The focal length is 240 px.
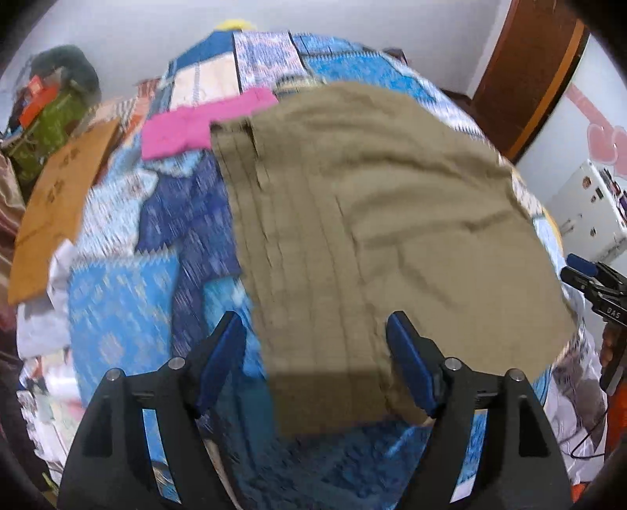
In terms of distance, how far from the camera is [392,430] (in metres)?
0.100

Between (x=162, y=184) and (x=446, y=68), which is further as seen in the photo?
(x=446, y=68)

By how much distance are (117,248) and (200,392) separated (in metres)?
0.248

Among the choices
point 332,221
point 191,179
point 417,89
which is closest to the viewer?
point 332,221

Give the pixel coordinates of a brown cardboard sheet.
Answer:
(54, 204)

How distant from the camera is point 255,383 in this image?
110 mm

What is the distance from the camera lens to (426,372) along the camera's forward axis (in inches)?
2.71

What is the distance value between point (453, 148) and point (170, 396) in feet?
1.056

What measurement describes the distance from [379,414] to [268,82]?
593 millimetres

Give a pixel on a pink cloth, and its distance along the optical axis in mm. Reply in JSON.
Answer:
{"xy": [195, 121], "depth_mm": 364}

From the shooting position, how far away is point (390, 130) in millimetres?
216

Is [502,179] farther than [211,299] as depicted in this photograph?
Yes

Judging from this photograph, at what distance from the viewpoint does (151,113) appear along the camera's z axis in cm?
39.9

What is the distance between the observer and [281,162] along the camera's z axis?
0.183 meters

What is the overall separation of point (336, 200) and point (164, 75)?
730 millimetres

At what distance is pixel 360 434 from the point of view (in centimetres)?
9.9

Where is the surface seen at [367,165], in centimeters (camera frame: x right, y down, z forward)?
(4.5, -7.4, 19.0)

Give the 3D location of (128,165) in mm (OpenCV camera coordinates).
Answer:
(-301, -142, 284)

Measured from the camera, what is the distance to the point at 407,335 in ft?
0.299

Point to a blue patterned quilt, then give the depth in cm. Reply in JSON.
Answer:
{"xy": [117, 306], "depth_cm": 17.8}
